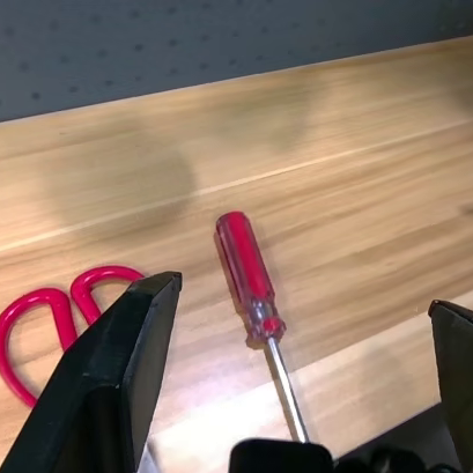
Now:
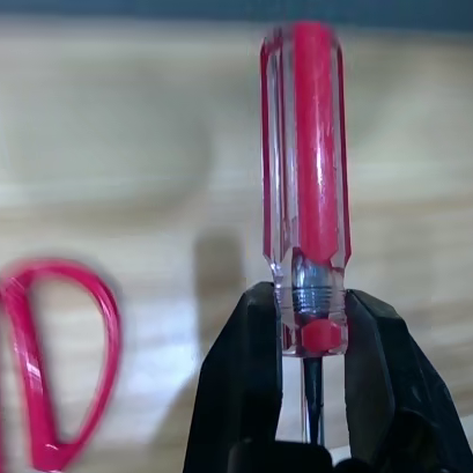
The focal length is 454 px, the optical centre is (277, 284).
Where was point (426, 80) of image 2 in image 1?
[335, 96]
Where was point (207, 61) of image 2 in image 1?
[175, 116]
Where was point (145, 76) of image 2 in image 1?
[134, 136]
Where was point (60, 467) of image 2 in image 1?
hidden
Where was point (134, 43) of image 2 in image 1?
[120, 115]
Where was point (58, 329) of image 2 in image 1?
hidden
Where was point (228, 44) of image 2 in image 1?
[187, 101]
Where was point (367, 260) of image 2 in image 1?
[322, 226]
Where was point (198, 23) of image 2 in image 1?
[163, 92]
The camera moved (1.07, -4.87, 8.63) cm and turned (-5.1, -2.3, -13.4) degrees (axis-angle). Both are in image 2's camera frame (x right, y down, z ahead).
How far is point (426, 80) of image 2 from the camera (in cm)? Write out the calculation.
Same point in image 1: (335, 96)
Lens distortion: small
Corrected for the turn = (335, 96) rotated by (5.1, 2.3, 13.4) degrees = (405, 67)
Disparity in x = 405 - 426 = -21 px
Pixels from centre = 405 - 277 = 128 px
Depth = (focal length * move right - pixels from centre * move ahead) / disparity = (454 * 1.07 - 128 * 8.63) / (-21) = (485.78 - 1104.64) / (-21) = -618.86 / (-21) = 29.5 cm
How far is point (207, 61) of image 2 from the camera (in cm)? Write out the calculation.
Same point in image 1: (175, 116)
Lens distortion: small
Corrected for the turn = (175, 116) rotated by (5.1, 2.3, 13.4) degrees = (238, 52)
Disparity in x = 238 - 207 = 31 px
Pixels from centre = 238 - 277 = -39 px
Depth = (focal length * move right - pixels from centre * move ahead) / disparity = (454 * 1.07 - (-39) * 8.63) / 31 = (485.78 - (-336.57)) / 31 = 822.35 / 31 = 26.5 cm
